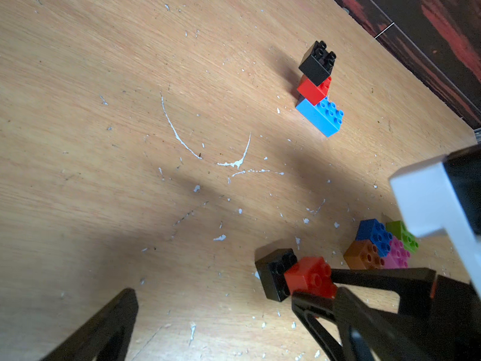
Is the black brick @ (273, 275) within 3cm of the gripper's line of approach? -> no
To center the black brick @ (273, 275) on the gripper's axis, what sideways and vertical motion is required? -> The gripper should go 3.6cm to the right and 5.2cm down.
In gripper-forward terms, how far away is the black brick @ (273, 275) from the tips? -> That'd be 5.5cm.
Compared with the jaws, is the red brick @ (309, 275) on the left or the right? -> Right, no doubt.
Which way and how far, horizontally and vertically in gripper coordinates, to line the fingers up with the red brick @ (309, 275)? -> The alignment correction needed for the red brick @ (309, 275) in the end effector's frame is 6.0cm to the right and 4.0cm down.
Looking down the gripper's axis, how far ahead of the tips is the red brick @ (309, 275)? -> Something like 4.5cm.
